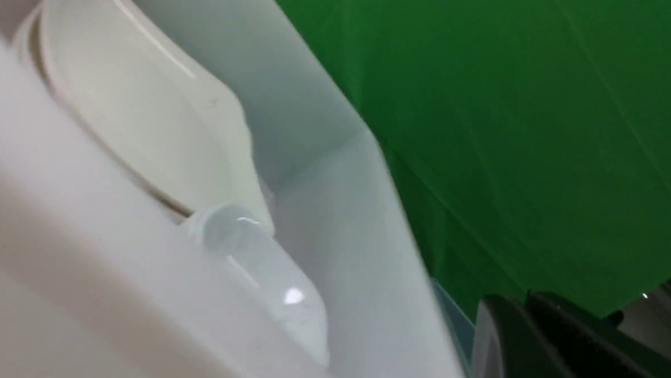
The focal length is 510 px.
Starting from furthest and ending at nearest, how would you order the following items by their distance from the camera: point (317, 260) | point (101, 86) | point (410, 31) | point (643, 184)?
point (643, 184) > point (410, 31) > point (317, 260) > point (101, 86)

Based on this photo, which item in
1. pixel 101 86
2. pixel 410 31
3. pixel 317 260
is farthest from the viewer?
pixel 410 31

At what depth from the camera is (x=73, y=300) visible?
0.11m

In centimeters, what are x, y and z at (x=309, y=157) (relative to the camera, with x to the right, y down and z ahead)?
(-3.3, -3.9, 63.5)

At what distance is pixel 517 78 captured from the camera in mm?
652

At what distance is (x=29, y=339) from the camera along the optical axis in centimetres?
11.9

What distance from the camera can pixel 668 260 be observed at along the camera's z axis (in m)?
0.82

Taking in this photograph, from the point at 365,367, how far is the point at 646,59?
0.56m

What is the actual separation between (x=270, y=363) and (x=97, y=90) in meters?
0.33

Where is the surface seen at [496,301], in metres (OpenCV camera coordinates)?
(0.035, 0.024, 0.110)

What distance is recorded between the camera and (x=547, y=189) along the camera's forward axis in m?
0.74

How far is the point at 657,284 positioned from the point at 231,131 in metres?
0.74

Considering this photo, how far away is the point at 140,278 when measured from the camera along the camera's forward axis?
0.12 metres

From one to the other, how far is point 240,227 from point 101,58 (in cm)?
19.7

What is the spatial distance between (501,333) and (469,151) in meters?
0.62

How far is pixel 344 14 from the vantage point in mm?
597

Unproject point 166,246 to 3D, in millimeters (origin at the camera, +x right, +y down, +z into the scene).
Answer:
(-44, 15, 131)

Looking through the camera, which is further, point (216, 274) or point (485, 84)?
point (485, 84)

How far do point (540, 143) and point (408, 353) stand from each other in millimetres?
458

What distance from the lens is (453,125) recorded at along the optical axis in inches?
26.61

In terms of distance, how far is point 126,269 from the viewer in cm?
11.6

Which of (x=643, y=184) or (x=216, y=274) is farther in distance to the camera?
(x=643, y=184)

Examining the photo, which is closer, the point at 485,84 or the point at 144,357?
the point at 144,357
